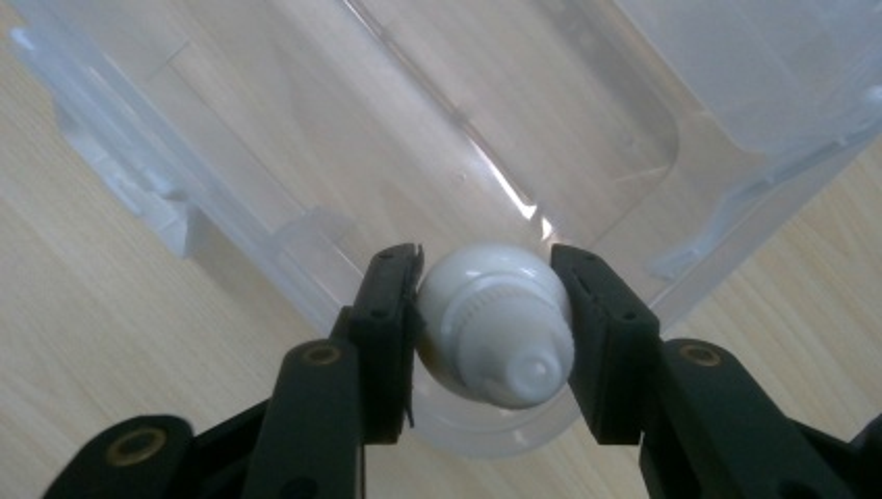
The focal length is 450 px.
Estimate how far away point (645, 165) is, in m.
0.236
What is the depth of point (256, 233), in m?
0.132
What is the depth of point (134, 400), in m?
0.226
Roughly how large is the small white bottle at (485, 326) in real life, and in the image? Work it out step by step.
True size ≈ 2.5 cm
Edge pixels: (427, 326), (568, 326)
Size in pixels = 568 - 427 = 141 px
